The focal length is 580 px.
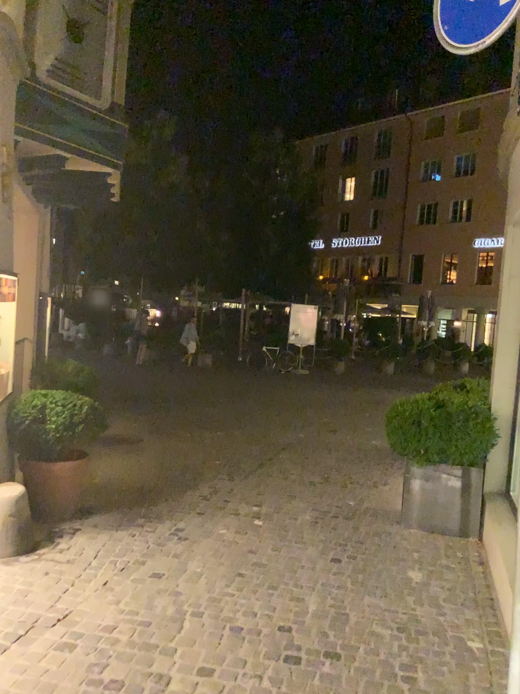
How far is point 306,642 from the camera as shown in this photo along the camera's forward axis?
116 inches

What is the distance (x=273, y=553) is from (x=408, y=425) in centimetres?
164

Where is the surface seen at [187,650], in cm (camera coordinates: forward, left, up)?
(281, 35, -151)

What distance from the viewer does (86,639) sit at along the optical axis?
112 inches

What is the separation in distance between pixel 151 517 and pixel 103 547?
26.4 inches

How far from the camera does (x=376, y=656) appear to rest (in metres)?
2.86

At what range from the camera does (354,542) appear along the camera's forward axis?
4.36 metres

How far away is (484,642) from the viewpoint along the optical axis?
9.96 feet

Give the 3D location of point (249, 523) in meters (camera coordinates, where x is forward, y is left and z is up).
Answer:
(4.63, 0.08, -1.47)

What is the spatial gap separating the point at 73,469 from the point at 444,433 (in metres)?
2.97

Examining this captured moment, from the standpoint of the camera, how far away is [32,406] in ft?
14.5

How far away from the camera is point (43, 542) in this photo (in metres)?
4.08

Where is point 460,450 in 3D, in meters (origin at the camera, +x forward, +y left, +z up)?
(4.55, -1.59, -0.87)

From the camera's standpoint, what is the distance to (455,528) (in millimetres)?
4711

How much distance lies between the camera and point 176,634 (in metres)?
2.95
